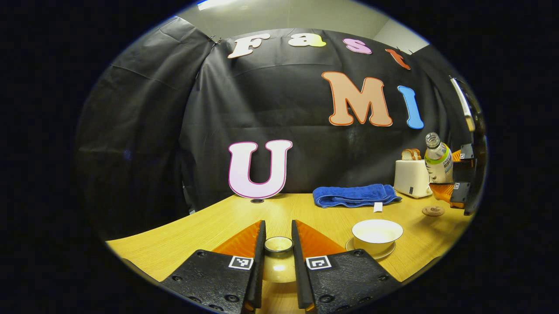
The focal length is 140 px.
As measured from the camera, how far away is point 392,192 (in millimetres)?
383

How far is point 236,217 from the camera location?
13.14 inches

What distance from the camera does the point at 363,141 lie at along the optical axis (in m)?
0.538

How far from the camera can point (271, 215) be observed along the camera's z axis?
0.367 metres

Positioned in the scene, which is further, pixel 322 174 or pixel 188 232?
pixel 322 174

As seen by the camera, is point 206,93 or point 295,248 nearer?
point 295,248

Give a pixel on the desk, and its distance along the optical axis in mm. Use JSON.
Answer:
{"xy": [210, 227], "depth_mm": 253}

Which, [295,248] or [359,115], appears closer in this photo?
[295,248]

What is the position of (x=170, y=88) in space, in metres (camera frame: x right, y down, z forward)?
(-0.526, -0.385, 0.443)

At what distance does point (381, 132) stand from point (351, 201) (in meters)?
0.394

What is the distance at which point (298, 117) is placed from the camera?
1.973 feet

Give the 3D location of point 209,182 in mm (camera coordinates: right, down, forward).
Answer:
(-336, 135, 606)

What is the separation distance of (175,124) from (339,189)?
32.07 inches

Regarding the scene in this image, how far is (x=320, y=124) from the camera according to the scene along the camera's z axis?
0.581 meters

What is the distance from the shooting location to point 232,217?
13.02 inches

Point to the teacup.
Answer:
(377, 233)

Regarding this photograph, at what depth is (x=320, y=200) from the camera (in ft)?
1.460

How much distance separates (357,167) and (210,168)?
2.247 feet

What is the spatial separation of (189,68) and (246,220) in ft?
3.001
